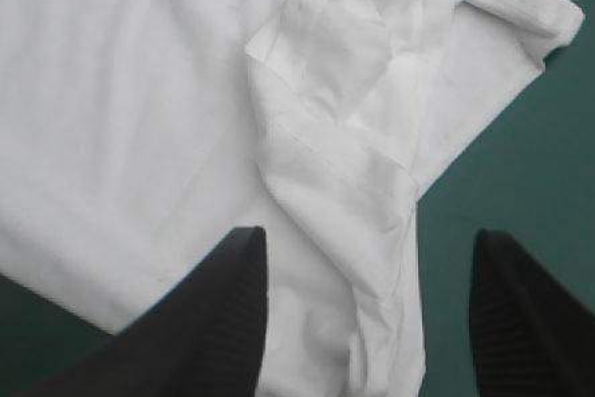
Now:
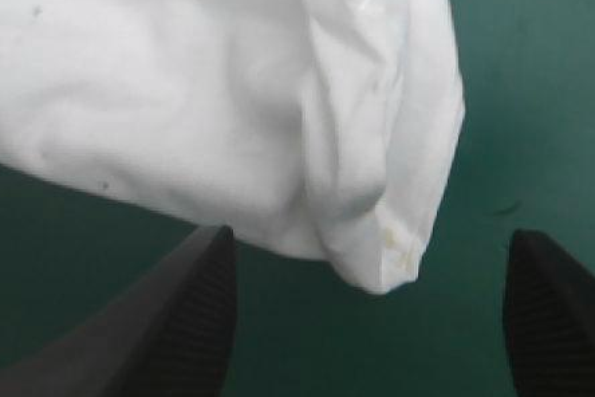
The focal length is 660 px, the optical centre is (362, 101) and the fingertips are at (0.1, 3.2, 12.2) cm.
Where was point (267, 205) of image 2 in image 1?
out of view
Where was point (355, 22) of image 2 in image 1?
[380, 310]
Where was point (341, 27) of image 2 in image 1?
[372, 312]
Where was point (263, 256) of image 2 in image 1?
out of view
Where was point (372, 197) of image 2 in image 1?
out of view
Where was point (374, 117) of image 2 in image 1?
[385, 356]
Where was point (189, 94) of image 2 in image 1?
[283, 342]
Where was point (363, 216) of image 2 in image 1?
out of view
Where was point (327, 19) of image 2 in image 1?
[366, 307]
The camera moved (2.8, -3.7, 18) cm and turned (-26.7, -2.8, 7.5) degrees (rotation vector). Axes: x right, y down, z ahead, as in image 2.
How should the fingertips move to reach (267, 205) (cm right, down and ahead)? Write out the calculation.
In image 1: out of view, so can't triangulate
Depth by eye ≈ 16.6 cm
Right of the camera = (x - centre x) * depth / focal length = (267 - 362) * 16.6 / 660 = -2.4 cm
Down from the camera = (y - centre y) * depth / focal length = (205 - 101) * 16.6 / 660 = 2.6 cm
From the fingertips = (right, down, depth) - fingertips = (-2.4, 2.6, 16.6) - (0.1, 3.2, 12.2) = (-2.5, -0.6, 4.4) cm
Would closing now pinch that exact spot? no
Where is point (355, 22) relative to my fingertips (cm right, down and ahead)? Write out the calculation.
In image 1: (380, 310)
Lens distortion: small
Corrected for the turn = (380, 310) rotated by (26.7, 2.8, -7.5) degrees = (418, -10)
Disparity in x = 418 - 355 = 63 px
Pixels from centre = 418 - 362 = 56 px
Depth = (focal length * move right - pixels from centre * move ahead) / disparity = (660 * 2.8 - 56 * 18) / 63 = (1848 - 1008) / 63 = 840 / 63 = 13.3 cm
Right of the camera = (x - centre x) * depth / focal length = (355 - 362) * 13.3 / 660 = -0.1 cm
Down from the camera = (y - centre y) * depth / focal length = (22 - 101) * 13.3 / 660 = -1.6 cm
From the fingertips = (right, down, depth) - fingertips = (-0.1, -1.6, 13.3) - (0.1, 3.2, 12.2) = (-0.2, -4.8, 1.1) cm
Would closing now pinch that exact spot? no
